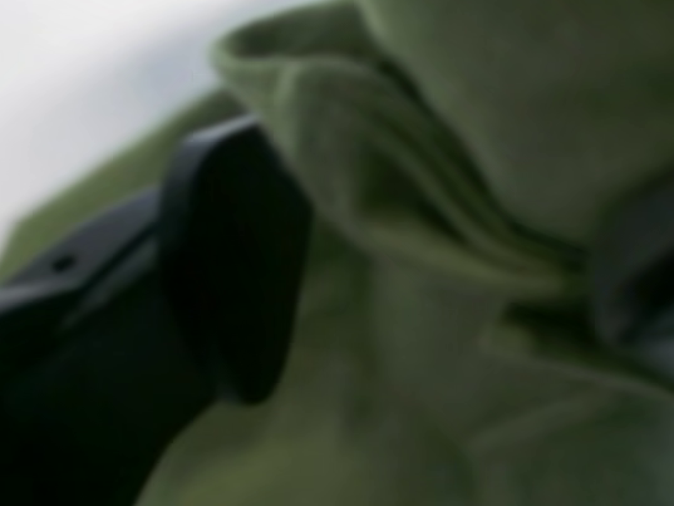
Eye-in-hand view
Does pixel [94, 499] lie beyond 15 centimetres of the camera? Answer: No.
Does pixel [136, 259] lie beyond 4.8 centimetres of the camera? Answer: Yes.
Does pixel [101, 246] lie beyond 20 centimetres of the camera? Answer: No.
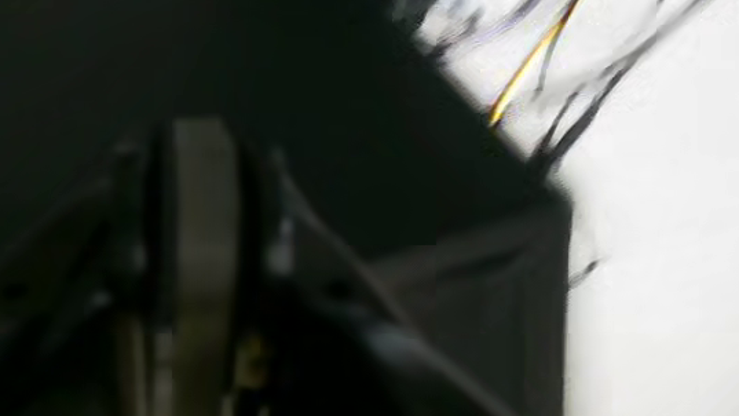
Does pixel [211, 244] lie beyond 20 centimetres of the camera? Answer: No.
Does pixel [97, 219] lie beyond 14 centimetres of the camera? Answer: No.
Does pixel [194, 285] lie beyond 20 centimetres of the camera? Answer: No.
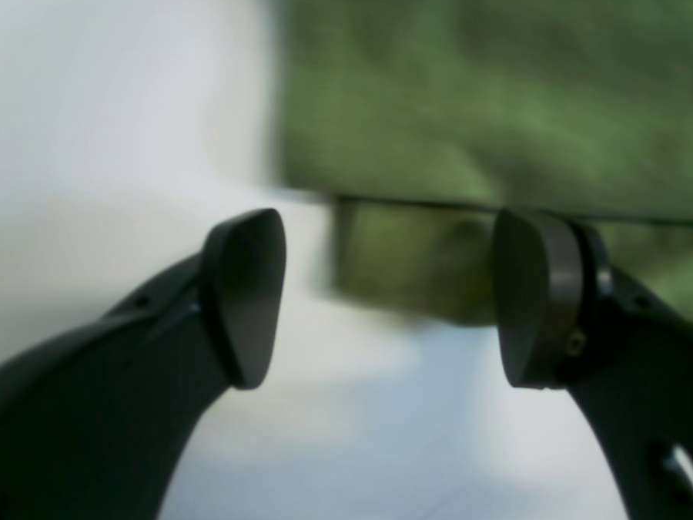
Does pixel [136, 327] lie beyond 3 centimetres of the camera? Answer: Yes.
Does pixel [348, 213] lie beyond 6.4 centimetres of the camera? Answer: Yes.
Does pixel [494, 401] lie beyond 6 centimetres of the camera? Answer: Yes.
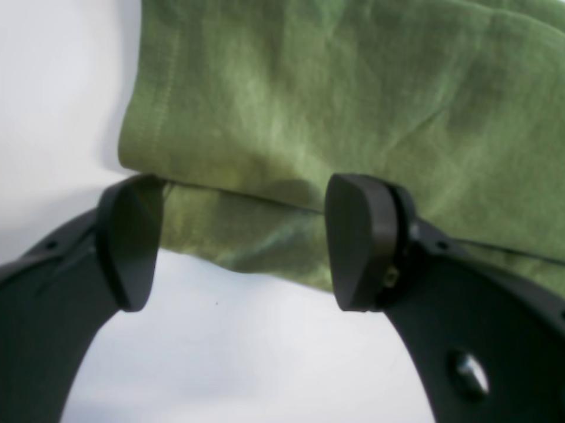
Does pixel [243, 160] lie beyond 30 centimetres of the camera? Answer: No.
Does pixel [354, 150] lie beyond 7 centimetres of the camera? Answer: Yes.
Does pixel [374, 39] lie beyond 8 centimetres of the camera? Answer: Yes.
